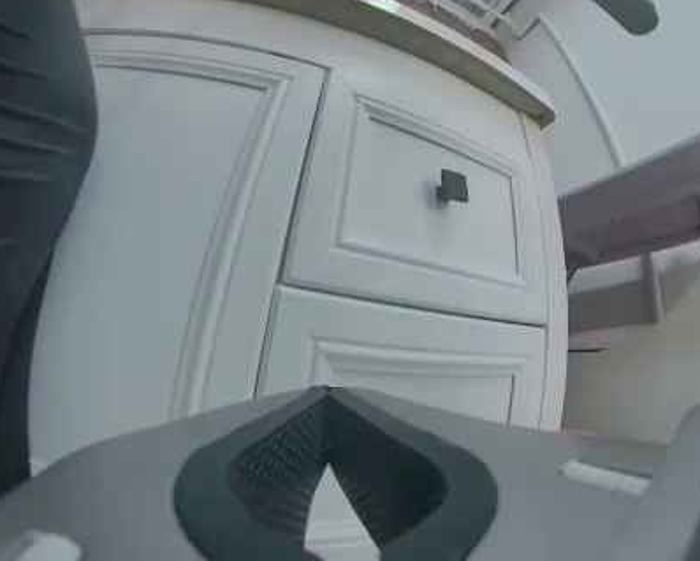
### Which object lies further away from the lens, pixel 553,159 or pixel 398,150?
pixel 553,159

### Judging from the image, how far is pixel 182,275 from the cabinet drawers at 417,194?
7.9 inches

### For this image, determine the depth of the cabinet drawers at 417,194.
9.0 inches

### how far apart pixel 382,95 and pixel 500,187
6.4 inches

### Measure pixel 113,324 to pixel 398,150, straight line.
10.6 inches

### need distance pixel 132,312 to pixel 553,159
69.0 inches

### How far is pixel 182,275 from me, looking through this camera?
6.2 inches

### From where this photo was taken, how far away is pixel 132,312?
5.7 inches

